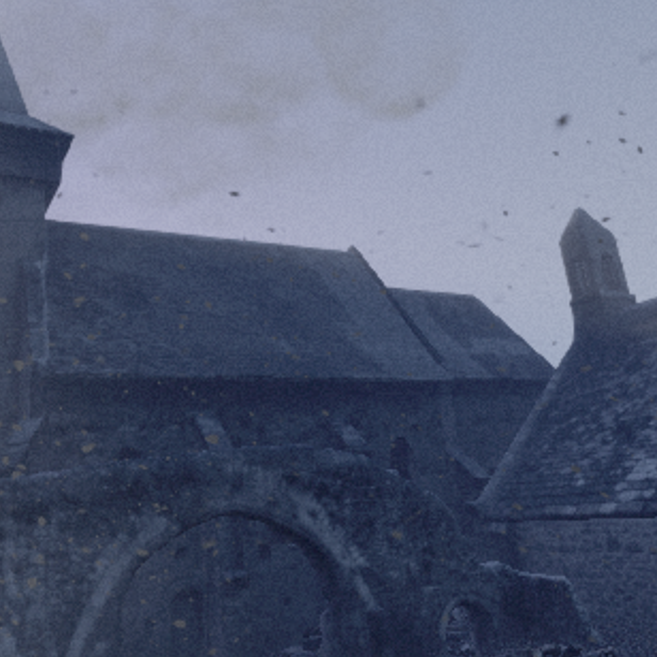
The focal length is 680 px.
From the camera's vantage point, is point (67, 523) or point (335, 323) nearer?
point (67, 523)

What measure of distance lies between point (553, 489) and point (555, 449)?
1.72 metres

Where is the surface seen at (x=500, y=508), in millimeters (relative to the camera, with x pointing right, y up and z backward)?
(4848, -5106, -20442)

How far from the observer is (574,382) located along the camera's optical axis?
22.9 meters

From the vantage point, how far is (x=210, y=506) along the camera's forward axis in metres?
13.8

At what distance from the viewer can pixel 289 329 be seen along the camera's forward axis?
873 inches

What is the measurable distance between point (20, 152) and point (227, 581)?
13.9m

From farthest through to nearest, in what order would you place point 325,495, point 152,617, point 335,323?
point 335,323 → point 152,617 → point 325,495

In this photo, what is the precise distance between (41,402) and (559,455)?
46.9 ft

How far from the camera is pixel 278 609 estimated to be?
18.4m

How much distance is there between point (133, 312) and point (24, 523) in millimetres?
8620

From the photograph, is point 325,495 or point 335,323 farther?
point 335,323

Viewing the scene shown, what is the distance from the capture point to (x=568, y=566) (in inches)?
725

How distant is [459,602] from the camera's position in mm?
15833

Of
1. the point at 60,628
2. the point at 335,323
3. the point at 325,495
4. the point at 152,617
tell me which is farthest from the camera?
the point at 335,323

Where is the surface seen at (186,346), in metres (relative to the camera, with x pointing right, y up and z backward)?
(-4.13, -0.48, -19.48)

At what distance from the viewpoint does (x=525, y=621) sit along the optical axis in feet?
53.5

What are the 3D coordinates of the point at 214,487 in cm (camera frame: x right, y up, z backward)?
(-234, -315, -1388)

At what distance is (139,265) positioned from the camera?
2190 cm

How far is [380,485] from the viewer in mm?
15604

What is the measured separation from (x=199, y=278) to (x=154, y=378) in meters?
5.89

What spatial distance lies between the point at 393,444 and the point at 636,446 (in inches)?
277

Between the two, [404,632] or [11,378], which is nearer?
[404,632]
